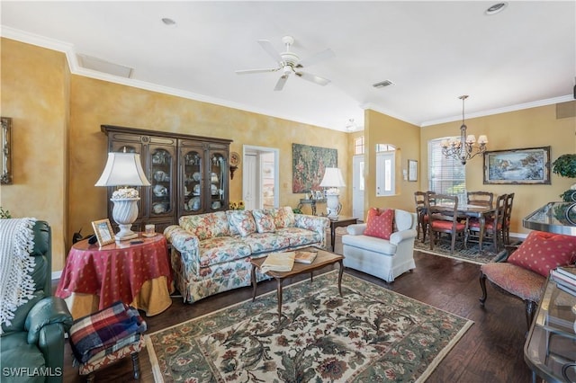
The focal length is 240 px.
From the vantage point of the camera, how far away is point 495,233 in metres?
4.36

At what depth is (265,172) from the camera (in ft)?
22.1

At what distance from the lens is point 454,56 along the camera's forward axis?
328cm

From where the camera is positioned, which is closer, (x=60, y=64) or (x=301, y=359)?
(x=301, y=359)

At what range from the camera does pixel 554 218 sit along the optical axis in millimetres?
1309

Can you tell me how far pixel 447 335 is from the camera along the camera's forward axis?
6.72 feet

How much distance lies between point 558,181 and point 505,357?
531 centimetres

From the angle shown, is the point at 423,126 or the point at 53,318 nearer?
the point at 53,318

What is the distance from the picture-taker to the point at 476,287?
3.00m

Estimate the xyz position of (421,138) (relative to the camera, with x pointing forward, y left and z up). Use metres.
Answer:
(6.95, -3.80, 1.52)

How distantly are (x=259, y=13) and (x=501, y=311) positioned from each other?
3.85 m

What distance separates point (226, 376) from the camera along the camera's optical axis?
1.62m

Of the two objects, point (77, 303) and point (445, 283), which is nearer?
point (77, 303)

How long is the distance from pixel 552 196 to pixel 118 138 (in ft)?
26.9

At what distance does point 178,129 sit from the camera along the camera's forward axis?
454 centimetres

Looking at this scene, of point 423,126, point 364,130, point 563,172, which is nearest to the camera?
point 563,172

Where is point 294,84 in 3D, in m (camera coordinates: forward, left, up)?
(4.25, -0.12, 1.86)

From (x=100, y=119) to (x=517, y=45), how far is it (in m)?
5.85

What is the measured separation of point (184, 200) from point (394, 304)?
3.50m

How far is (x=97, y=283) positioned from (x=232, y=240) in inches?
55.9

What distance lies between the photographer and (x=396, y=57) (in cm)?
331

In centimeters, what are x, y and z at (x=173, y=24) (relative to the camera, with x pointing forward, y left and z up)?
(263, 124, 180)

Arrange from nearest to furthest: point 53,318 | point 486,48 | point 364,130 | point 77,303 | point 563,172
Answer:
point 53,318 → point 77,303 → point 486,48 → point 563,172 → point 364,130
